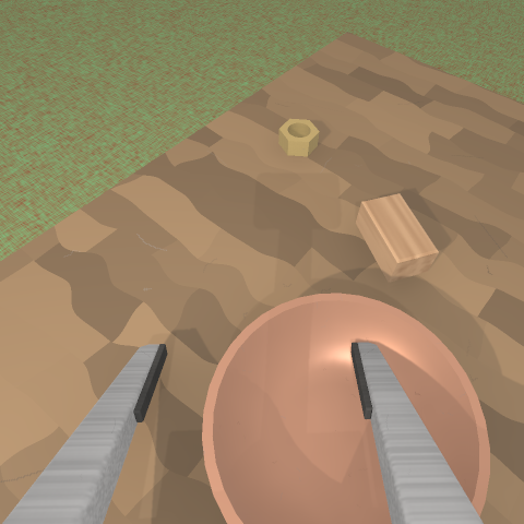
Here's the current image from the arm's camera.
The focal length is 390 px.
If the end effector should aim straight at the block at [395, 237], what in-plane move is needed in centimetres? Right: 5.7 centimetres / up: 2.4 centimetres.
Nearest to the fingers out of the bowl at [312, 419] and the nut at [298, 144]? The bowl.
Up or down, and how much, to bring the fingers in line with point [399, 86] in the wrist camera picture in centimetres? Up: 6.7 centimetres.
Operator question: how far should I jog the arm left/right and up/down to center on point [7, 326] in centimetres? Left: 9.9 centimetres / up: 0.0 centimetres.
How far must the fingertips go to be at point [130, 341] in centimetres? 5.2 centimetres.
